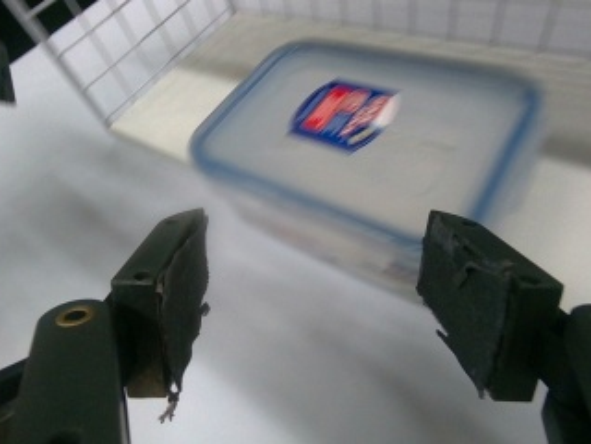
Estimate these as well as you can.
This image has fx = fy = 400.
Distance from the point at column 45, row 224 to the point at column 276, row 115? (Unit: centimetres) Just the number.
18.7
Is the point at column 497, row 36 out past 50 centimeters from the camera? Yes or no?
no
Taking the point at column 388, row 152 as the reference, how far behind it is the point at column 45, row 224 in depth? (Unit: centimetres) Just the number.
10.7
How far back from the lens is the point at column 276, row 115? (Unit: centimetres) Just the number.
17.6
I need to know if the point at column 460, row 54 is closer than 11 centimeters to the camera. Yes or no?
no
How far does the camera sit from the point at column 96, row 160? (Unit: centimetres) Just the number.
29.0
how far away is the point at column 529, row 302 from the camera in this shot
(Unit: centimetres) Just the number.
6.5
